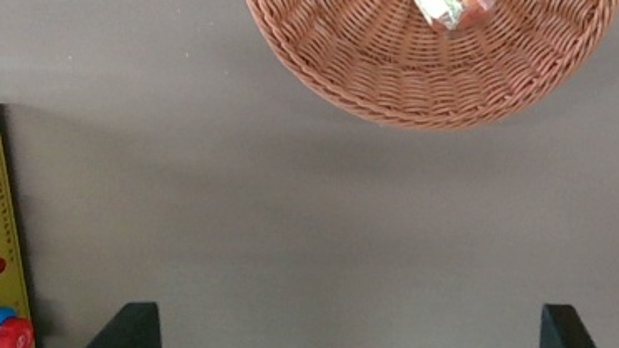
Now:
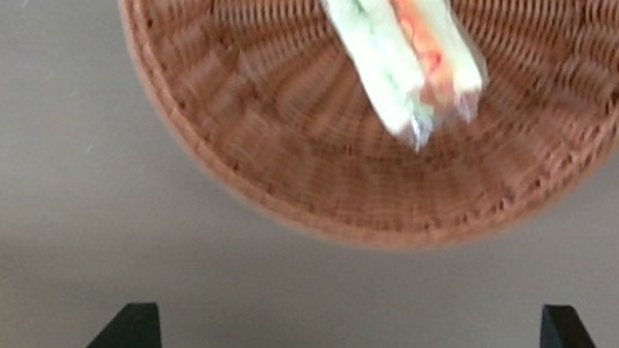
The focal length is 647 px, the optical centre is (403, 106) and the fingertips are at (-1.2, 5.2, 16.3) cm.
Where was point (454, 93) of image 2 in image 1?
out of view
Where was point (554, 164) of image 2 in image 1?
[544, 68]
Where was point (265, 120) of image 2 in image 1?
[326, 34]
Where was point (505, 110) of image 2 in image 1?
[508, 32]
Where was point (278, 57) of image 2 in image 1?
out of view
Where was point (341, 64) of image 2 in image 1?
out of view
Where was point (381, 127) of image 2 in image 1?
[416, 38]
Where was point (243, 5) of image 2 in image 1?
out of view
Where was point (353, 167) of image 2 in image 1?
[392, 72]
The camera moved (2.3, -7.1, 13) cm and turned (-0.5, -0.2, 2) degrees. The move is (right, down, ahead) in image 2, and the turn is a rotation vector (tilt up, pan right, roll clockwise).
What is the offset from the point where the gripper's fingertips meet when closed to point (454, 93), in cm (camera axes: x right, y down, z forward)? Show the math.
Match in image 1: out of view, so can't triangulate
Depth: about 28.1 cm
Right of the camera = (x - centre x) * depth / focal length = (454 - 403) * 28.1 / 647 = 2.2 cm
Down from the camera = (y - centre y) * depth / focal length = (93 - 106) * 28.1 / 647 = -0.6 cm
Offset = (right, down, depth) - fingertips = (2.2, -0.6, 28.1) - (-1.2, 5.2, 16.3) = (3.4, -5.8, 11.8) cm
Is that point where the fingertips would close? no
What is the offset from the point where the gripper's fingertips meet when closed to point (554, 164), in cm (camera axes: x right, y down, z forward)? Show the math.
Match in image 1: (544, 68)
Lens distortion: small
Corrected for the turn = (544, 68) rotated by (0.5, 0.2, -2) degrees = (545, 57)
Parallax in y = 57 - 164 = -107 px
Pixels from centre = 57 - 106 = -49 px
Depth = (focal length * move down - pixels from centre * move ahead) / parallax = (647 * (-7.1) - (-49) * 13) / (-107) = (-4593.7 - (-637)) / (-107) = -3956.7 / (-107) = 37.0 cm
Right of the camera = (x - centre x) * depth / focal length = (554 - 403) * 37.0 / 647 = 8.6 cm
Down from the camera = (y - centre y) * depth / focal length = (164 - 106) * 37.0 / 647 = 3.3 cm
Offset = (right, down, depth) - fingertips = (8.6, 3.3, 37.0) - (-1.2, 5.2, 16.3) = (9.8, -1.9, 20.7) cm
Is that point where the fingertips would close? no
